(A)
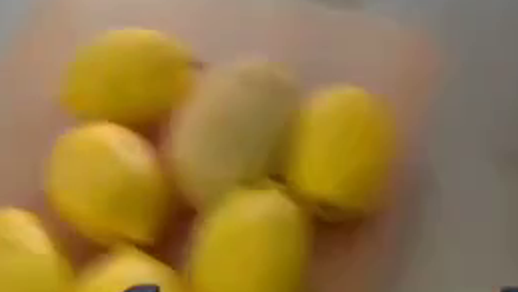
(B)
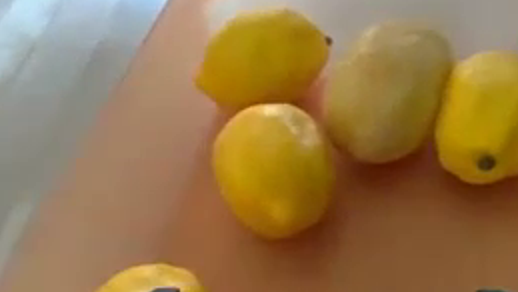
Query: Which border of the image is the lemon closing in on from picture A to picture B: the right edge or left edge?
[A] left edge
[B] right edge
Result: B
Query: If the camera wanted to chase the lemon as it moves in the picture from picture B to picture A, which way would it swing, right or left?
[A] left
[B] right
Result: A
